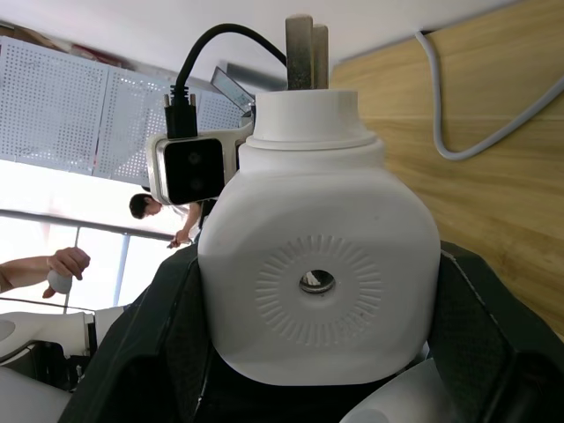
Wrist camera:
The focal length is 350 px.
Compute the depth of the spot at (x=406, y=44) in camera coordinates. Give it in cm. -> Approximately 45.7 centimetres.
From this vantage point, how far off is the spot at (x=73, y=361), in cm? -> It's 32.4 centimetres away.
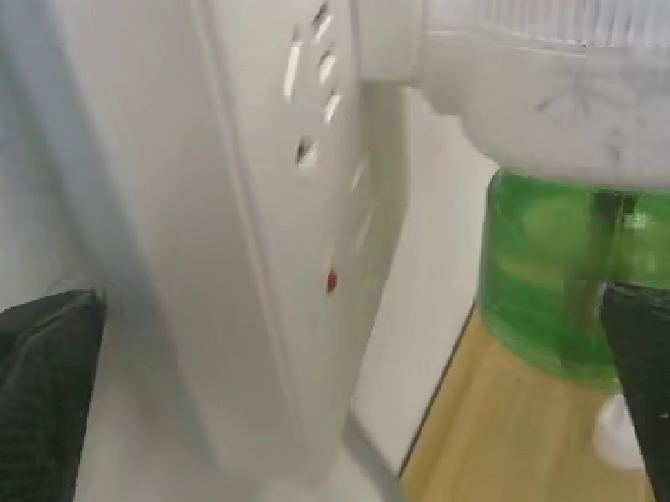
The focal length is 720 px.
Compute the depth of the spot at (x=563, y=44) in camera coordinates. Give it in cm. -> Approximately 8.2 centimetres.
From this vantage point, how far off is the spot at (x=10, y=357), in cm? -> It's 6.9 centimetres away.
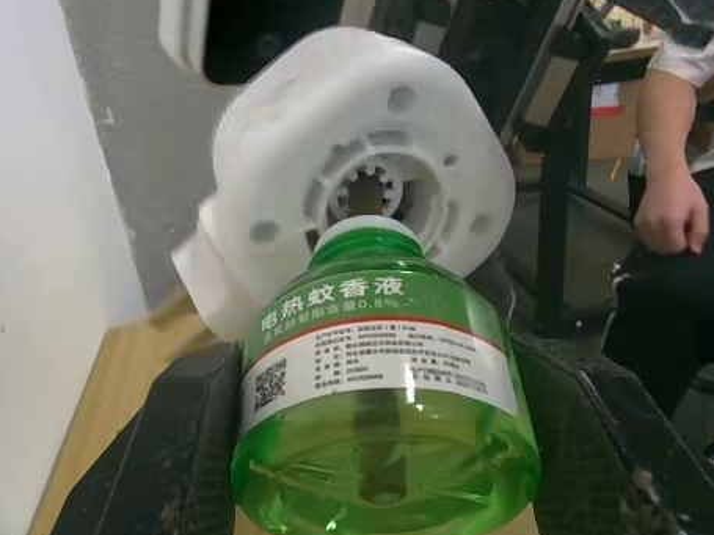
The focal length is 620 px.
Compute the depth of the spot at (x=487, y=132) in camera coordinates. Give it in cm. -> Approximately 11.6 centimetres.
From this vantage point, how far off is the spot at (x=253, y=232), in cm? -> It's 11.4 centimetres away.
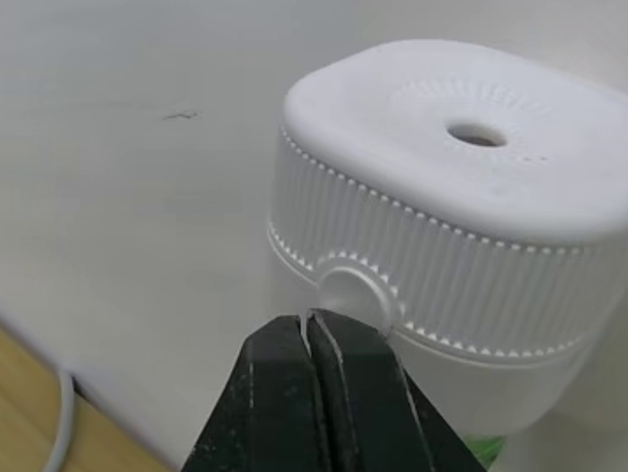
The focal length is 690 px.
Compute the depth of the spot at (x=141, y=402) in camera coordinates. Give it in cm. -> Approximately 37.1 centimetres.
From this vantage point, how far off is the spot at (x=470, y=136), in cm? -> It's 11.4 centimetres away.
